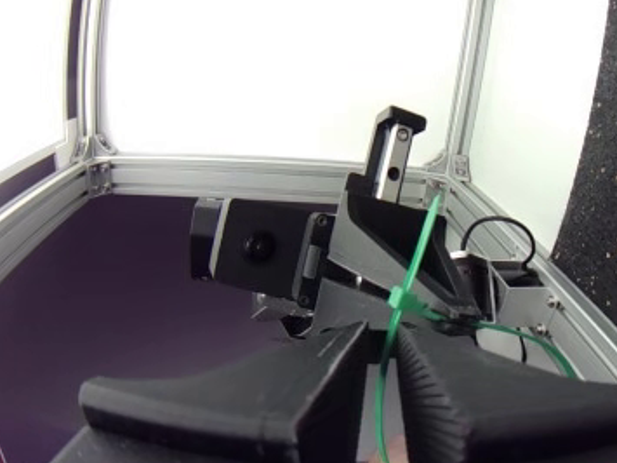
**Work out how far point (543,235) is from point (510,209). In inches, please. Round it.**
About 4 inches

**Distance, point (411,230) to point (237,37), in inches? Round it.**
About 25 inches

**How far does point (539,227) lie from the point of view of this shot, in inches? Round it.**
About 18 inches

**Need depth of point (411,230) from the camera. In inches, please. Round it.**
About 7 inches

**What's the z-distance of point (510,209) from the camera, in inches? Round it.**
About 22 inches

